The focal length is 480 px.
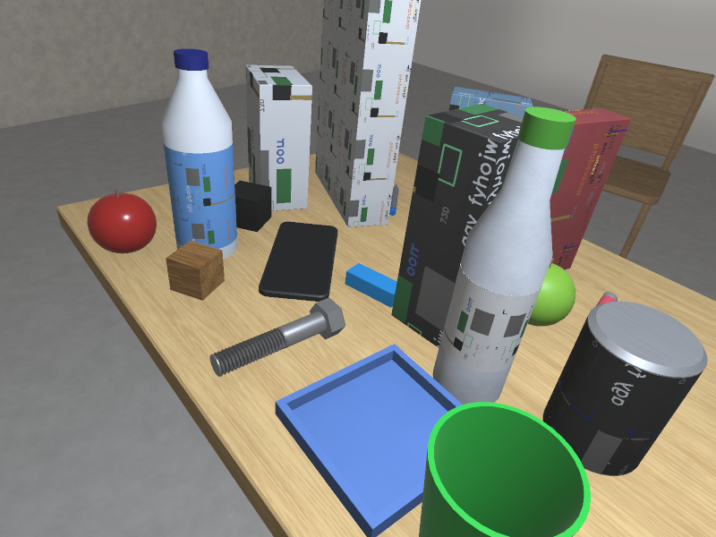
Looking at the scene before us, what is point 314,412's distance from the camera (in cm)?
37.5

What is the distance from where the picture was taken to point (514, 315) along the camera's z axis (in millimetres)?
345

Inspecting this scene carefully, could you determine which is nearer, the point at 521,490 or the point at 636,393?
the point at 521,490

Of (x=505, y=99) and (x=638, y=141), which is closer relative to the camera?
(x=505, y=99)

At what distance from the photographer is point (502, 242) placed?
12.65 inches

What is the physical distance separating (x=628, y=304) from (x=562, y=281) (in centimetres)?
11.5

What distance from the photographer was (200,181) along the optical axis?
48.1 cm

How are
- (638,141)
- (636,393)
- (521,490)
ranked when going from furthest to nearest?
(638,141)
(636,393)
(521,490)

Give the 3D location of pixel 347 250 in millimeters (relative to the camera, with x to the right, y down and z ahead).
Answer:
(-12, -22, 583)

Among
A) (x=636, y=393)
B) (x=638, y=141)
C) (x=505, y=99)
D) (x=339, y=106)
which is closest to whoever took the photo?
(x=636, y=393)

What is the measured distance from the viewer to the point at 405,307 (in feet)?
1.53

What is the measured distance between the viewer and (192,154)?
0.47m

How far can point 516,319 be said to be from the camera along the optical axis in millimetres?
348

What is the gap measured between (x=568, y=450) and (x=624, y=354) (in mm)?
93

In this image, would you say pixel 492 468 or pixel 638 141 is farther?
pixel 638 141

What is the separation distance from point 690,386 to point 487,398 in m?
0.14

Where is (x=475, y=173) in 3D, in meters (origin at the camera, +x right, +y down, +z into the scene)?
(0.088, -0.071, 0.361)

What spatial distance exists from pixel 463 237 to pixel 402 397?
0.456 ft

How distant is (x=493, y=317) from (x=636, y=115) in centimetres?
214.4

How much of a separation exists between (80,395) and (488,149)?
1425 mm

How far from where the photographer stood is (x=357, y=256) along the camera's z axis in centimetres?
57.4

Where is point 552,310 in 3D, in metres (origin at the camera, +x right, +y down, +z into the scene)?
(0.185, 0.039, 0.460)

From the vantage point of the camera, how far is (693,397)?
17.00 inches
